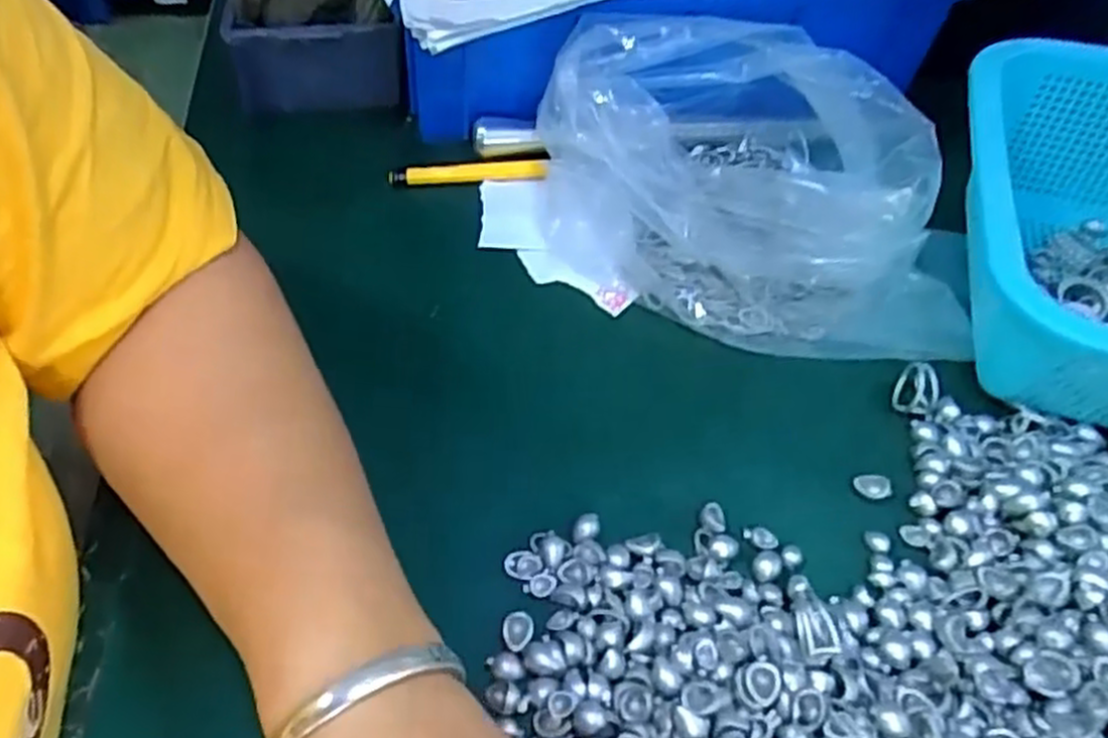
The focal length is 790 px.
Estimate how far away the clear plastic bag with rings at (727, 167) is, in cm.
36.3
